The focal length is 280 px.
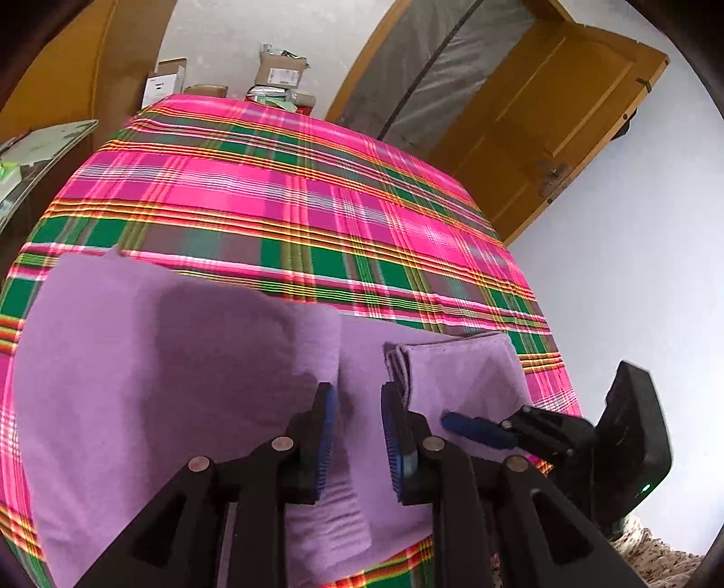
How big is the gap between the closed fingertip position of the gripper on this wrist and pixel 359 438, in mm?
57

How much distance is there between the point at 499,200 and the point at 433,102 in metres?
0.904

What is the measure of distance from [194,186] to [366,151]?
0.367 metres

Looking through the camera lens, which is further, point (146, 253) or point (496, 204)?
point (496, 204)

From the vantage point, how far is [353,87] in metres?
1.034

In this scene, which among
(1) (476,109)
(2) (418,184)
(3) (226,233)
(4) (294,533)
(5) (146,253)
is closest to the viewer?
(4) (294,533)

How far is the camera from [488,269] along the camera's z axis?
433mm

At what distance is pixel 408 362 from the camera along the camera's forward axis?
0.196 m

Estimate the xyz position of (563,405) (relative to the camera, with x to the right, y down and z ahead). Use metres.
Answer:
(0.330, 0.142, 0.341)

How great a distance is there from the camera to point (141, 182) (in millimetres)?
204

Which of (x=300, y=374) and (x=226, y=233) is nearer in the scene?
(x=300, y=374)

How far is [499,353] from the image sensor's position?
0.848 feet

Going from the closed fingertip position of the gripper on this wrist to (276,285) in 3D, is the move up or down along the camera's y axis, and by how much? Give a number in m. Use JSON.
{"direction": "up", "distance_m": 0.061}

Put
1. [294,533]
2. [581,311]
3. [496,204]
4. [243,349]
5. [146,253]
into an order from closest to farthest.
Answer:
[294,533] < [243,349] < [146,253] < [581,311] < [496,204]

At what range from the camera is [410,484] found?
2.73 inches

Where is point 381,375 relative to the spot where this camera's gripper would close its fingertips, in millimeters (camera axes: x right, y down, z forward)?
(17, 7, 66)

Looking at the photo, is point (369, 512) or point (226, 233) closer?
point (369, 512)

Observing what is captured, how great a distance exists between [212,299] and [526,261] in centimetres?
151.5

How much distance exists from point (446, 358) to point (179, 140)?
16.63 inches

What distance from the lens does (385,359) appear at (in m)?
0.205

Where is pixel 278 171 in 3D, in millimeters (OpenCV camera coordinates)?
(-103, -187, 311)

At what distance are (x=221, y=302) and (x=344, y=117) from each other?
5.810ft

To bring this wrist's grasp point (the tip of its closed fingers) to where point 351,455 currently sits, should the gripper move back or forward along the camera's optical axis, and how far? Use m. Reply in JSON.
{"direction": "forward", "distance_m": 0.029}

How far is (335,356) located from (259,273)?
0.358ft

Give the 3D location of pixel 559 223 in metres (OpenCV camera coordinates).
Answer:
(1.015, -0.473, 1.071)

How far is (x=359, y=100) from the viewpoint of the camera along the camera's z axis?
1.314 m

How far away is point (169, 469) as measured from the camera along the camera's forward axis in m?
0.098
